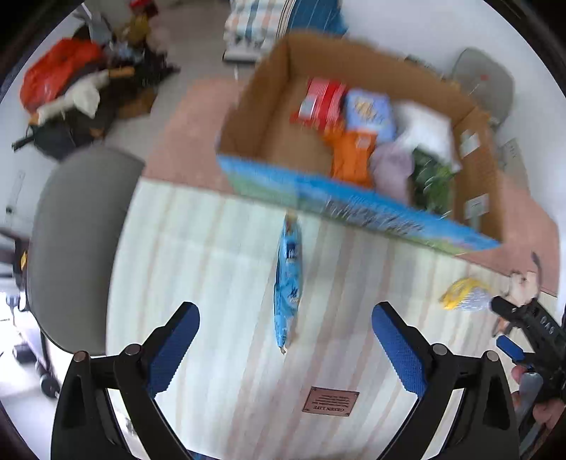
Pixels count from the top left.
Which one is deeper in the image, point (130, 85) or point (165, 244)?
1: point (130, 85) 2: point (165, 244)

1: point (130, 85)

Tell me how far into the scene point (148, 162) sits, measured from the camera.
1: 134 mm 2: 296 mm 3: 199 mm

2: 296 mm

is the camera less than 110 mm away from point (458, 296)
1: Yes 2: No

2: No

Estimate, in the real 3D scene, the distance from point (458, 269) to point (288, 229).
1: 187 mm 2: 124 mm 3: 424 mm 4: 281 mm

4: 281 mm

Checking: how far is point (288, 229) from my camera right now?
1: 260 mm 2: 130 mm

1: 260 mm

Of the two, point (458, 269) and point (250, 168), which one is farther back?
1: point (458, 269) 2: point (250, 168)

1: point (458, 269)

